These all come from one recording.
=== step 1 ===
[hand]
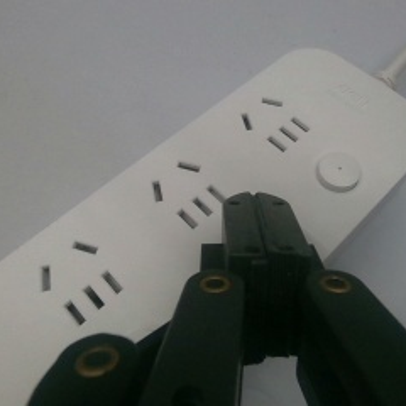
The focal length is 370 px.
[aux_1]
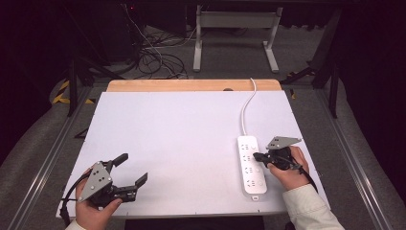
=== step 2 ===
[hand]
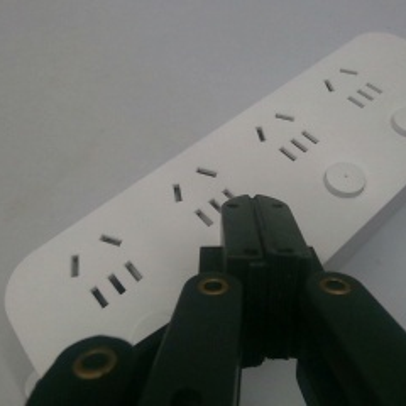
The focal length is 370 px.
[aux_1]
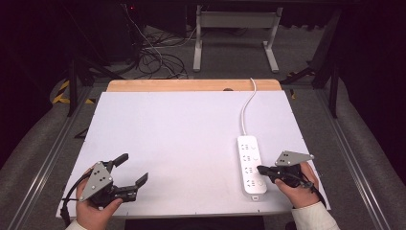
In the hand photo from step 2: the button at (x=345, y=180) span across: 0.015 metres
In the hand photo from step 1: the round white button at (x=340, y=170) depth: 0.123 metres
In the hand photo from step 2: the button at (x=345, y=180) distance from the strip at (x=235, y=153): 0.042 metres
